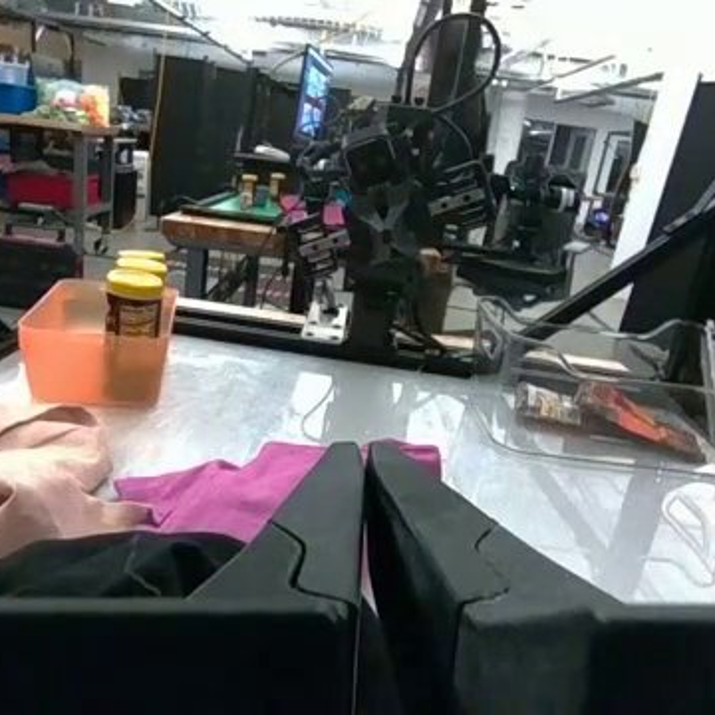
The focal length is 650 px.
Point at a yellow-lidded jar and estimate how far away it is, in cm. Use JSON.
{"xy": [134, 288], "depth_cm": 54.2}
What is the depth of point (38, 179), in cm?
459.7
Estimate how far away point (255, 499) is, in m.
0.383
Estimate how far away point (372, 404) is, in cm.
64.6
